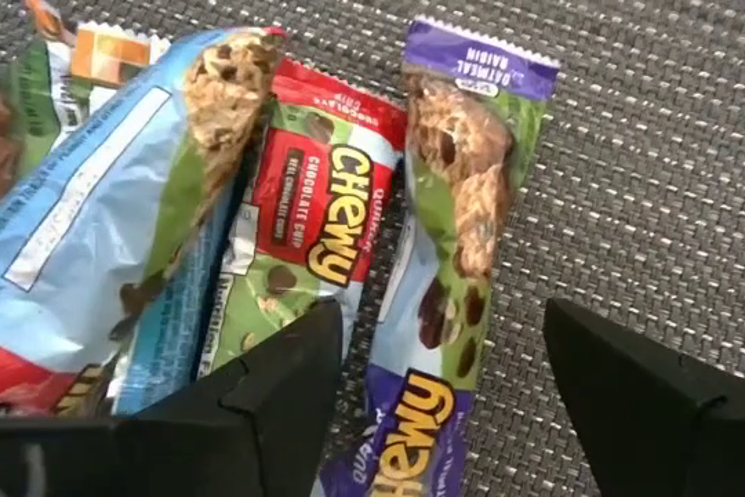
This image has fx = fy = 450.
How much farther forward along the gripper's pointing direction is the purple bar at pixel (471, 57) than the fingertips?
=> About 3.2 centimetres along the axis.
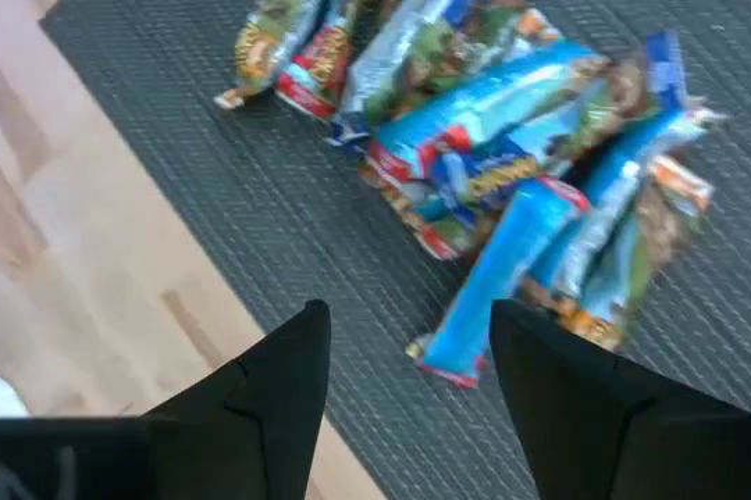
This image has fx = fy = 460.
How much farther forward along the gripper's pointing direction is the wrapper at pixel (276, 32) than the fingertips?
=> About 19.7 centimetres along the axis.
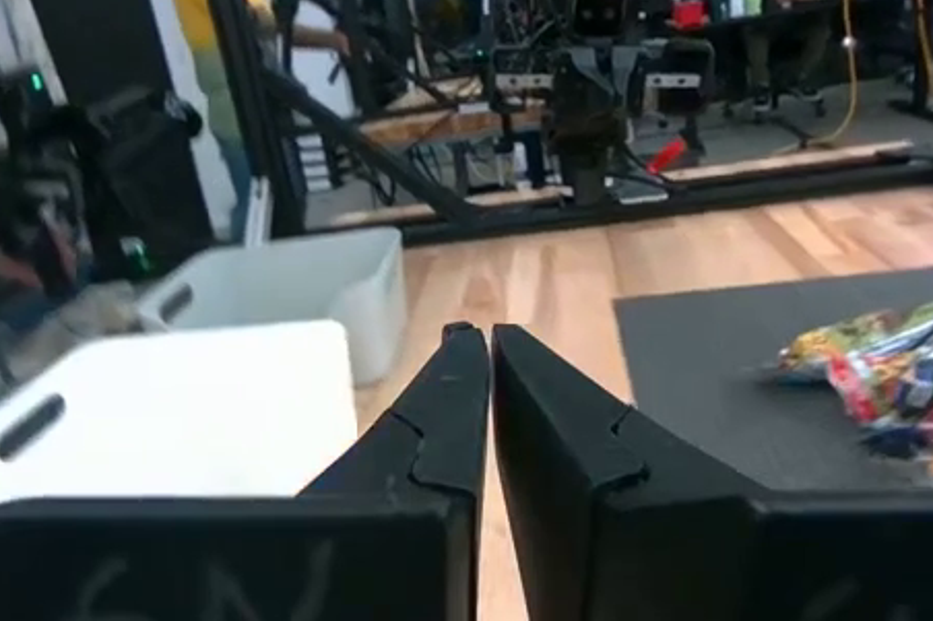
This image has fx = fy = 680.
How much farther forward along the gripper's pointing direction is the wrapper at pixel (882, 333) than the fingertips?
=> About 25.9 centimetres along the axis.
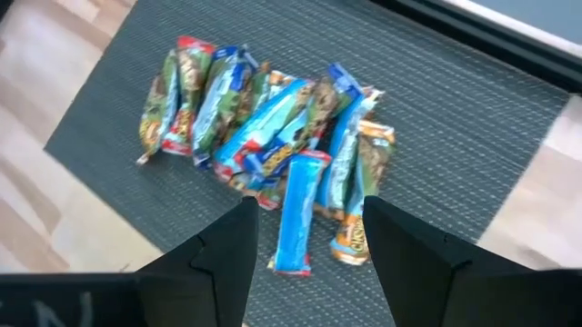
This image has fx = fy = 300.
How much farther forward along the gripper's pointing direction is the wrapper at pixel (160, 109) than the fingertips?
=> About 23.4 centimetres along the axis.
